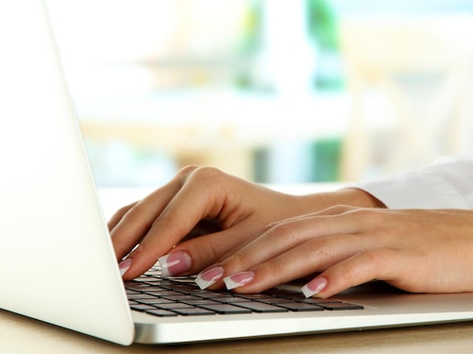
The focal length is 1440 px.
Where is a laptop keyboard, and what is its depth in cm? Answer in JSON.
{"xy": [214, 300], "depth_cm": 68.6}
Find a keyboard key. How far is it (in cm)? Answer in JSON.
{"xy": [261, 307], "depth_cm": 67.4}
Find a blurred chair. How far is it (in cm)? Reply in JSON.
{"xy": [408, 90], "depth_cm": 417.4}
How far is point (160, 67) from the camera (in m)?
3.99
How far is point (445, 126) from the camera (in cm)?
410.1
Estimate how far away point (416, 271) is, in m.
0.76
